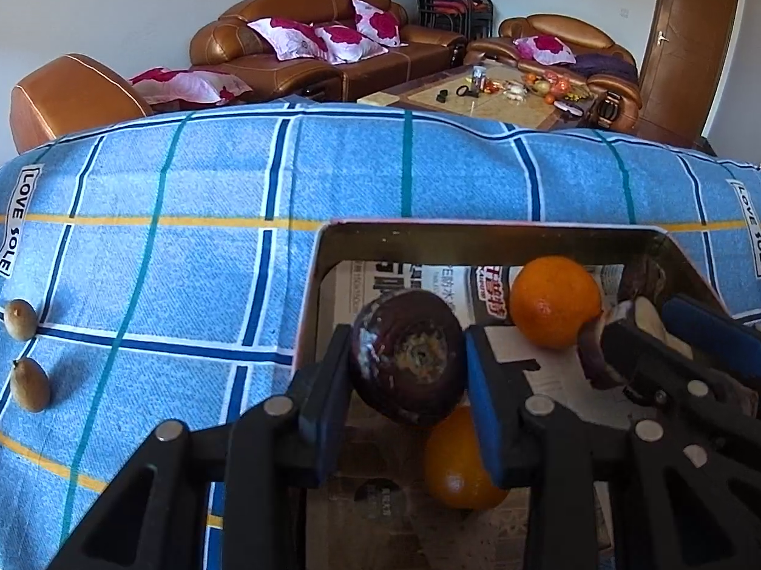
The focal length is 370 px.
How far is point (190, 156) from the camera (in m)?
0.205
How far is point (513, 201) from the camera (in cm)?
21.5
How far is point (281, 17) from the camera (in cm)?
201.2
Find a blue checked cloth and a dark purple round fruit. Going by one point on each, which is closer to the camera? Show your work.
Blue checked cloth: pixel (168, 233), depth ~ 19.0 cm
Dark purple round fruit: pixel (407, 356), depth ~ 9.9 cm
Comparison: 9.9 < 19.0
Closer to the camera: dark purple round fruit
